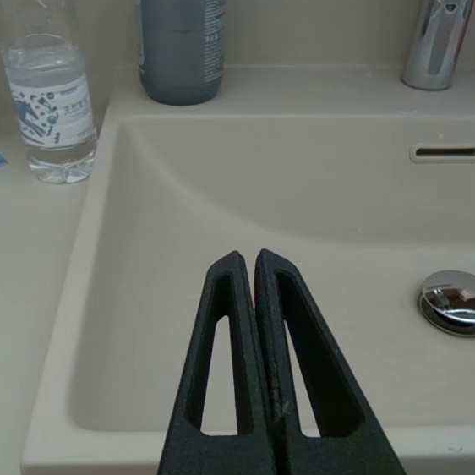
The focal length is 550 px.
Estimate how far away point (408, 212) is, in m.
0.50
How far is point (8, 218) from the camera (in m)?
0.44
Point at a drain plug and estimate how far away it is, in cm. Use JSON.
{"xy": [461, 303], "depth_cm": 44.8}
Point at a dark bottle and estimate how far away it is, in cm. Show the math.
Location: (176, 13)
Edges: (139, 44), (223, 44)
Apparent size = 223 - 139 = 84 px
Physical size ~ 6.9 cm
Distance = focal length * physical size / apparent size = 550 * 6.9 / 84 = 45.2 cm
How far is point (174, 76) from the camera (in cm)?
46.0
